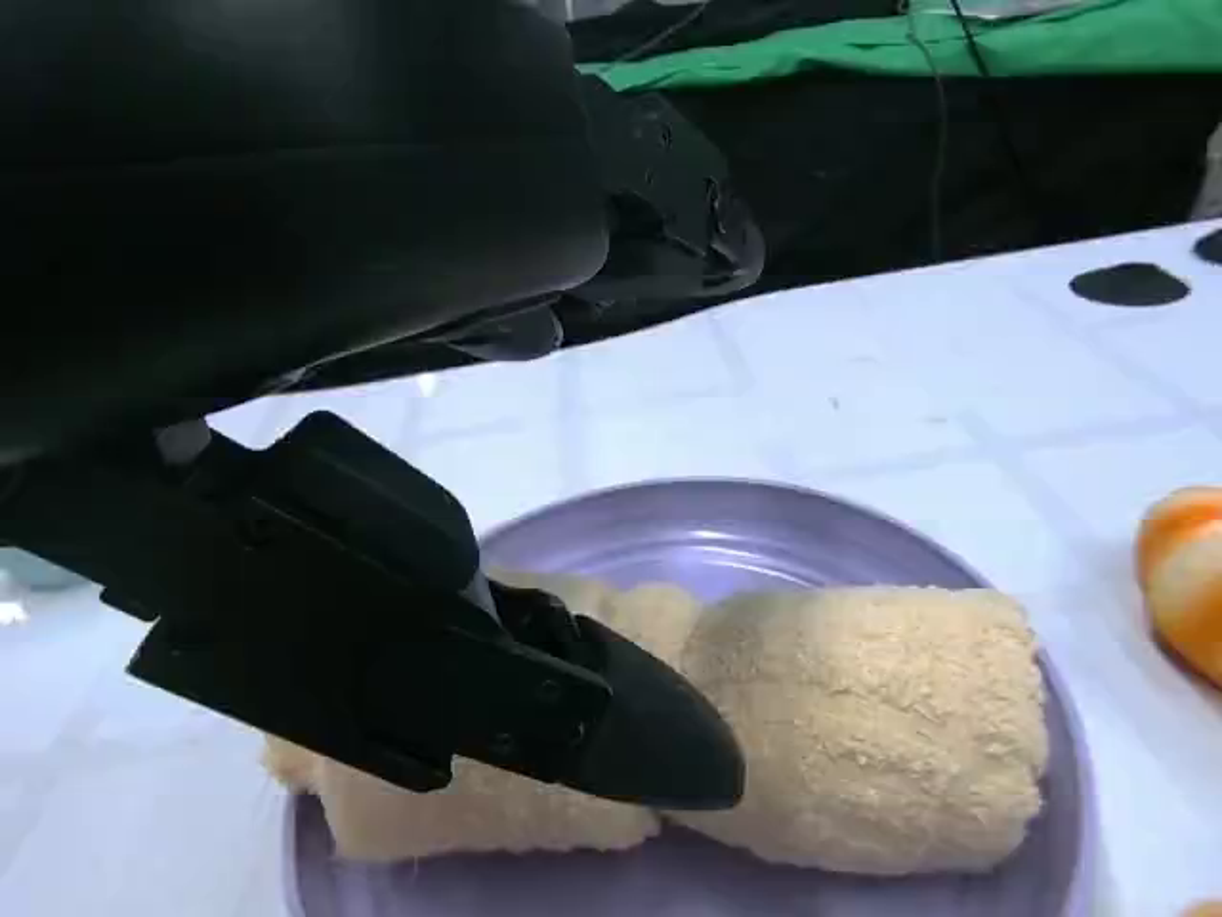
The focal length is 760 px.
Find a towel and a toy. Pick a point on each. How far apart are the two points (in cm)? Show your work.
Towel: pixel (860, 728), depth ≈ 14.9 cm
Toy: pixel (1184, 585), depth ≈ 20.2 cm
Offset in the image plane ≈ 10.7 cm
Depth offset = 20.2 − 14.9 = 5.3 cm
Straight-line distance = √(offset in the image plane² + depth offset²) = √(10.7² + 5.3²) = 11.9 cm
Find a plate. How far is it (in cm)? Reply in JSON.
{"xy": [766, 526], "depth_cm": 27.1}
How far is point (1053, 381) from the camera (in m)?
0.340
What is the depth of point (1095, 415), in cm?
31.1
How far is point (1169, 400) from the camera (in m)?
0.310
